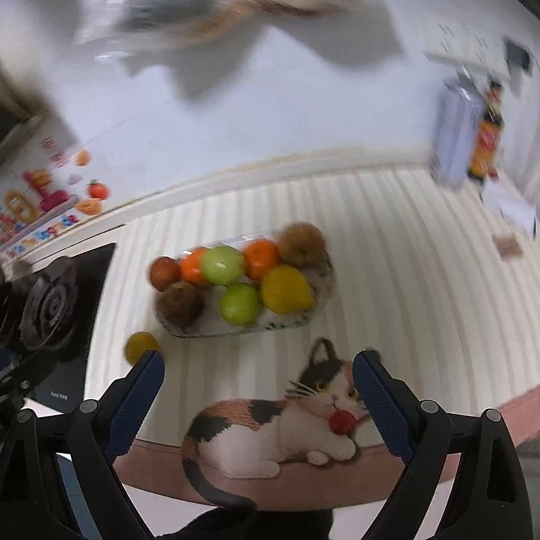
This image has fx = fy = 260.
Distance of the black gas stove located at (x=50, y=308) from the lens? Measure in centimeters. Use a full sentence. From the viewpoint of this photo, the black gas stove located at (x=50, y=308) is 48.8 cm away.
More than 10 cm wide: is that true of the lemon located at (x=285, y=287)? No.
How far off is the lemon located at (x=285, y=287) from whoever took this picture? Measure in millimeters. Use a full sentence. From where the picture was taken, the lemon located at (x=285, y=287) is about 311 mm away.
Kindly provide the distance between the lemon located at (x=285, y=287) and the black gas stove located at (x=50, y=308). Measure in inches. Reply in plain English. Straight-line distance, the lemon located at (x=285, y=287) to the black gas stove located at (x=50, y=308): 23.0 in.
